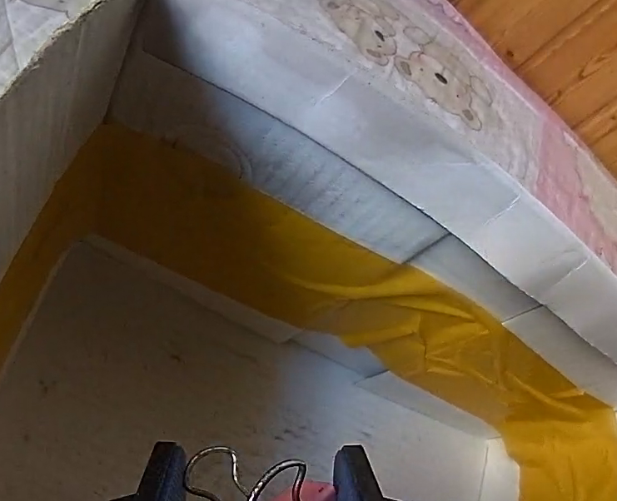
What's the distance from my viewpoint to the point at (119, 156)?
Roughly 13.2 centimetres
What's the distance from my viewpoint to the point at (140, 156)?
Roughly 13.0 centimetres
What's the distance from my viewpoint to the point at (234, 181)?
Roughly 13.0 centimetres
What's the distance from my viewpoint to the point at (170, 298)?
Roughly 18.4 centimetres
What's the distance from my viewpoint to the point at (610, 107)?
Roughly 44.1 centimetres
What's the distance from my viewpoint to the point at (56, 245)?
Roughly 14.9 centimetres
